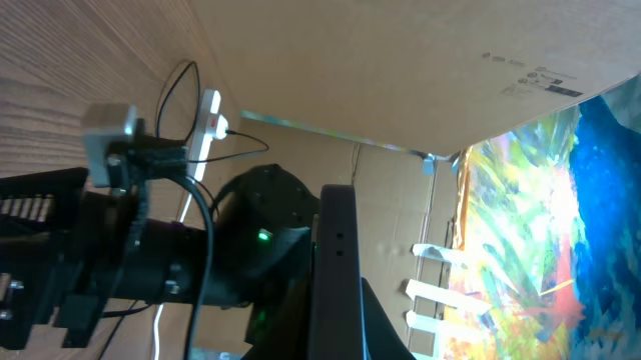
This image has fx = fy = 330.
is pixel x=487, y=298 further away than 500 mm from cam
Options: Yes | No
Yes
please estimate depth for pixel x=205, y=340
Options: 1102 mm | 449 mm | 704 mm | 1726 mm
1102 mm
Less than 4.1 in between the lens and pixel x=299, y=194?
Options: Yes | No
No
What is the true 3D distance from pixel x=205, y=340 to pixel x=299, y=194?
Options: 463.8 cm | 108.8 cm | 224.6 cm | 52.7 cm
108.8 cm
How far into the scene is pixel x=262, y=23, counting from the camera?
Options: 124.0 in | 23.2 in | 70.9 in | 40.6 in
23.2 in
